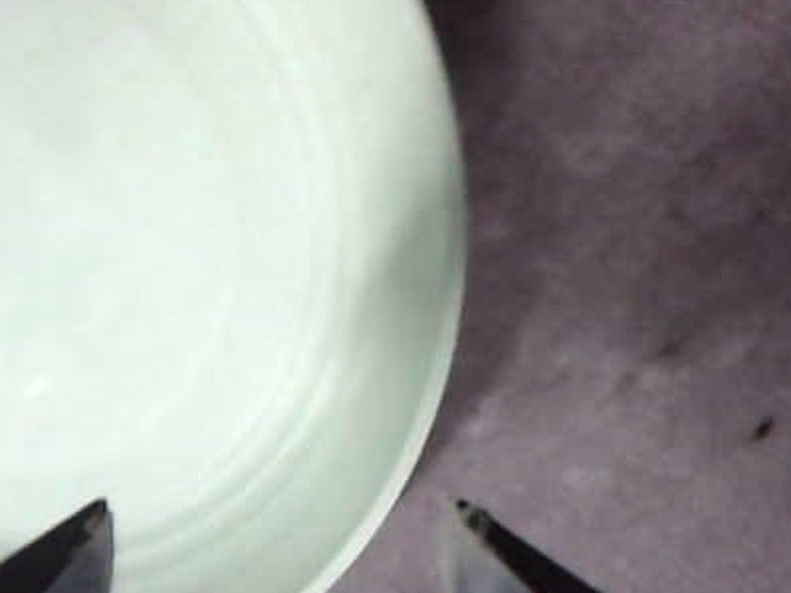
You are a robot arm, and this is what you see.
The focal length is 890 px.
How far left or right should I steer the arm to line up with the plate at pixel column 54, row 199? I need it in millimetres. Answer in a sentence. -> The side offset from the fingertips to the plate at pixel column 54, row 199 works out to 50mm to the left.
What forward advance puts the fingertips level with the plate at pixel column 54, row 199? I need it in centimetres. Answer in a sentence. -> The gripper's remaining advance to be level with the plate at pixel column 54, row 199 is 7.3cm.
